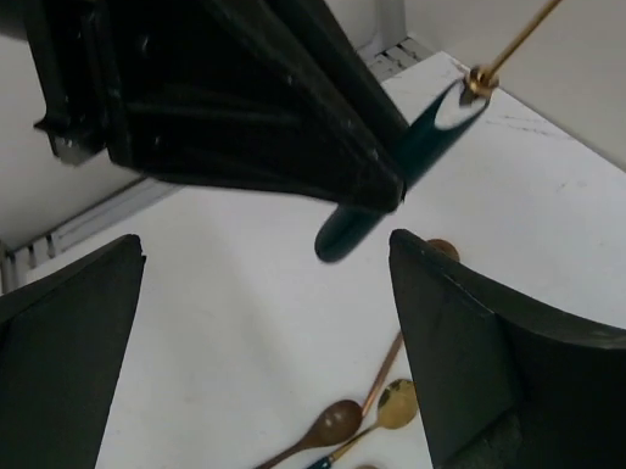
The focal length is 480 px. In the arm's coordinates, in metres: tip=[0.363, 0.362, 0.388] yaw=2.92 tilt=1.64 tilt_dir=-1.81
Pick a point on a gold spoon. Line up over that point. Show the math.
Gold spoon: at (397, 407)
Spot straight below the gripper: below the picture
Error right in the picture ≈ 0.035 m
Error up in the picture ≈ 0.060 m
Picture right, in the arm's axes = (cos(yaw), sin(yaw)) = (cos(2.92), sin(2.92)) = (-0.976, 0.220)
Picture up, in the arm's axes = (-sin(yaw), cos(yaw)) = (-0.220, -0.976)
Move = error right × picture right + error up × picture up = 0.035 × (-0.976, 0.220) + 0.060 × (-0.220, -0.976) = (-0.047, -0.051) m
Target = tip + move = (0.363, 0.362) + (-0.047, -0.051) = (0.316, 0.311) m
Distance to move = √((-0.047)² + (-0.051)²) = 0.069 m
Lined up to begin with (within 0.02 m)? 0.069 ≥ 0.02, so no
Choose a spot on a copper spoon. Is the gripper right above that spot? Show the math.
Copper spoon: at (337, 423)
Spot straight below the gripper: below the picture
Error right in the picture ≈ -0.020 m
Error up in the picture ≈ 0.051 m
Picture right, in the arm's axes = (cos(yaw), sin(yaw)) = (cos(2.92), sin(2.92)) = (-0.976, 0.220)
Picture up, in the arm's axes = (-sin(yaw), cos(yaw)) = (-0.220, -0.976)
Move = error right × picture right + error up × picture up = -0.020 × (-0.976, 0.220) + 0.051 × (-0.220, -0.976) = (0.008, -0.054) m
Target = tip + move = (0.363, 0.362) + (0.008, -0.054) = (0.371, 0.308) m
Distance to move = √(0.008² + (-0.054)²) = 0.055 m
Lined up (within 0.02 m)? 0.055 ≥ 0.02, so no
